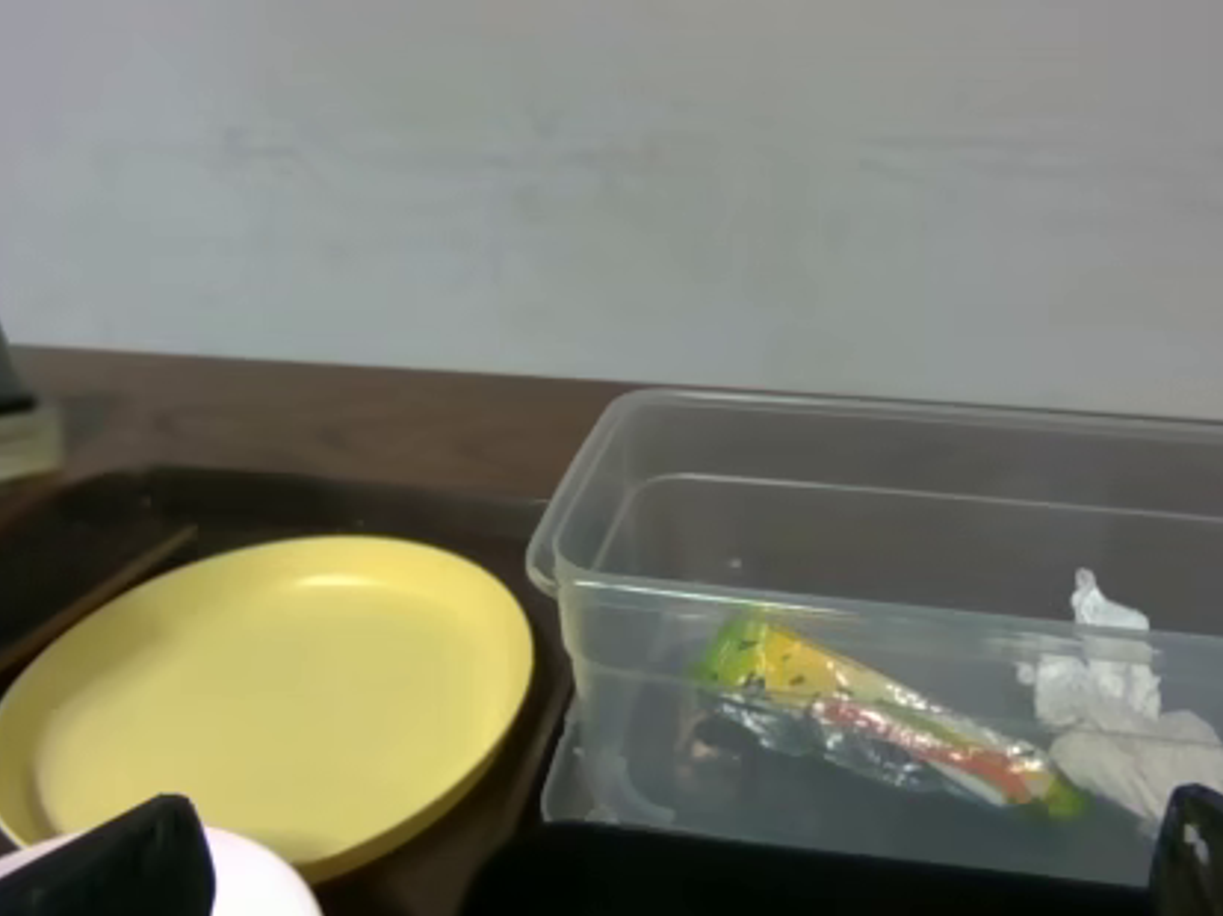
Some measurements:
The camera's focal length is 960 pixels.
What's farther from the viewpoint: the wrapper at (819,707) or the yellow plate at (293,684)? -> yellow plate
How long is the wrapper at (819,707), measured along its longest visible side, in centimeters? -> 10.6
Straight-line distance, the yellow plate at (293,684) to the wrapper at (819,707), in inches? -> 8.1
